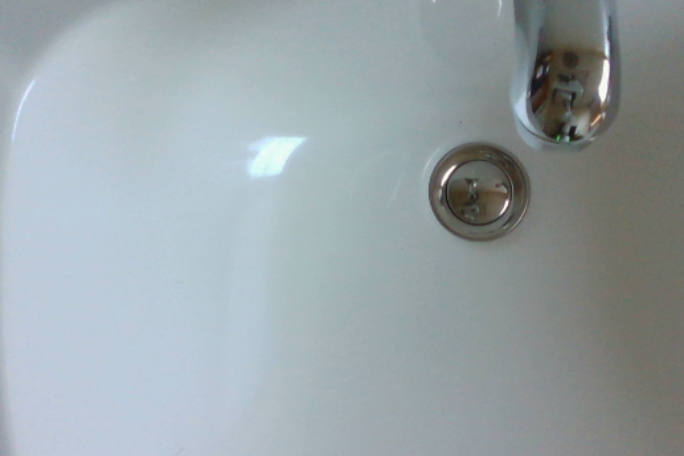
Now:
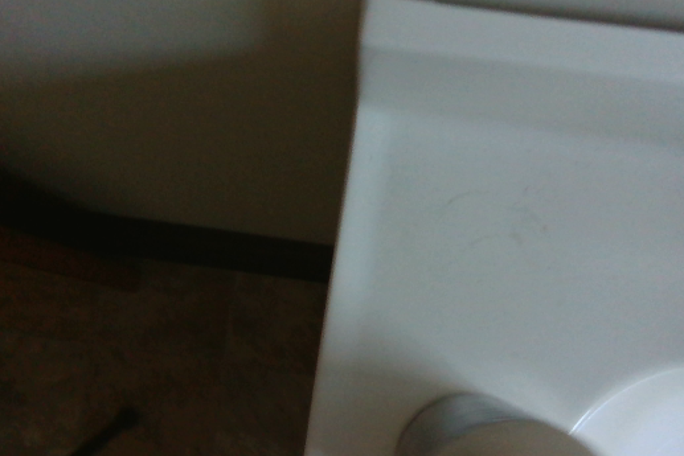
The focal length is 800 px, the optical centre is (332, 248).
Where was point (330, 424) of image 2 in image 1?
out of view
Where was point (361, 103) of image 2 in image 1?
out of view
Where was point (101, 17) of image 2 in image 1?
out of view
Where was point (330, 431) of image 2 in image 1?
out of view
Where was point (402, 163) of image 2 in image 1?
out of view
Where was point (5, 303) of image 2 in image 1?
out of view
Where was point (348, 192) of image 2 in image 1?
out of view
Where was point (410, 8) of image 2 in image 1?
out of view
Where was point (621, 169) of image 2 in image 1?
out of view
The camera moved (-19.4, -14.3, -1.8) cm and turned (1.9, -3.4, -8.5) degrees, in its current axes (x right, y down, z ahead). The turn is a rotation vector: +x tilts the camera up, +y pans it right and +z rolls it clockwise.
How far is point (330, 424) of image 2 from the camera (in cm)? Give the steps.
In image 1: out of view, so can't triangulate
Estimated depth: about 36.7 cm
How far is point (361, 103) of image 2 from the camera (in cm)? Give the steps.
In image 1: out of view, so can't triangulate
Estimated depth: about 37.2 cm
